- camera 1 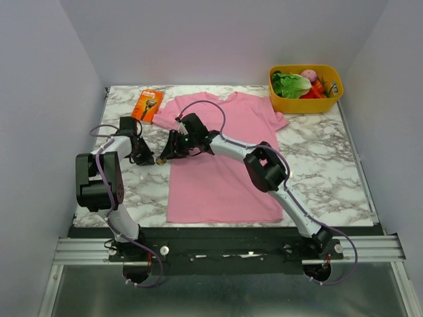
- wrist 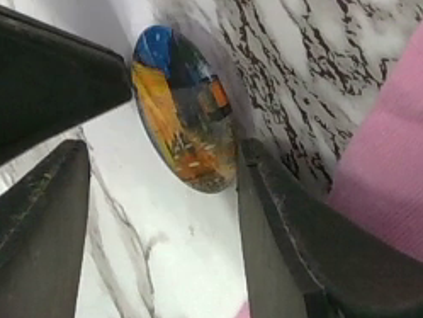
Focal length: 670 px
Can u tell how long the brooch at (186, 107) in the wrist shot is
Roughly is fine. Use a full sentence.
The estimate for the length of the brooch at (186, 107) in the wrist shot is 4 cm.
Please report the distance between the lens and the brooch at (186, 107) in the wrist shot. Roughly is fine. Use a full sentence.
The distance between the lens and the brooch at (186, 107) in the wrist shot is 15 cm.
